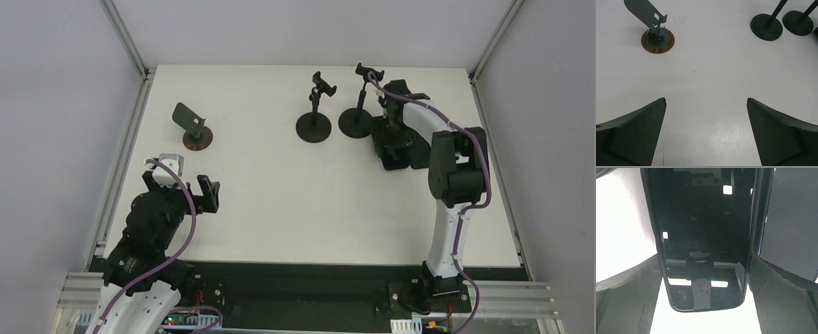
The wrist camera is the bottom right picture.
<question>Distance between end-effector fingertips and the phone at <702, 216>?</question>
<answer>The phone at <702, 216> sits 4.5 cm from the gripper's fingertips.</answer>
